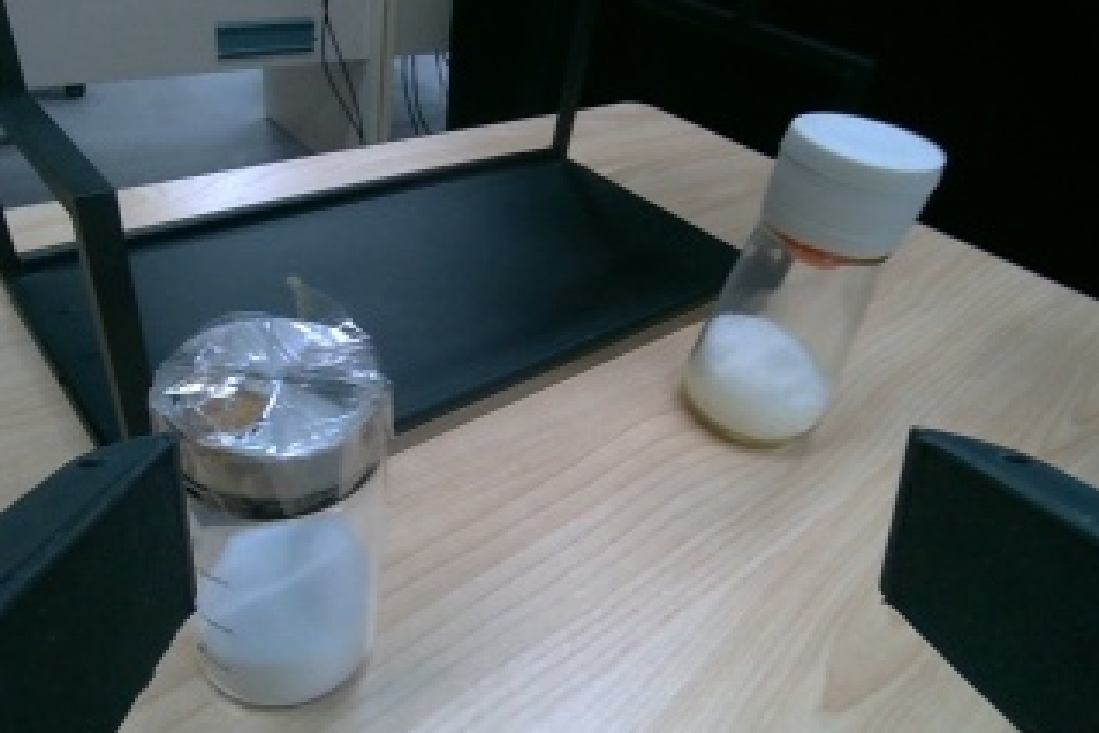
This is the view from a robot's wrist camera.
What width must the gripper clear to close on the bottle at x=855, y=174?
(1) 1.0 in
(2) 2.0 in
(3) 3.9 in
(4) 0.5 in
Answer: 2
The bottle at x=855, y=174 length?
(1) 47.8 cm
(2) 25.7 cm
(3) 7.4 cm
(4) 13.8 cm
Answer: 4
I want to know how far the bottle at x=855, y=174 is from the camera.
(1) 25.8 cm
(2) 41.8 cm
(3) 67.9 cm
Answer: 1
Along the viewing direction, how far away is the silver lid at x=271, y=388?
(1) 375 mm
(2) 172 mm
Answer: 2
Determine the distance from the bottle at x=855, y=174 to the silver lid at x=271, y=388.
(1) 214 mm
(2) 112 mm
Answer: 1
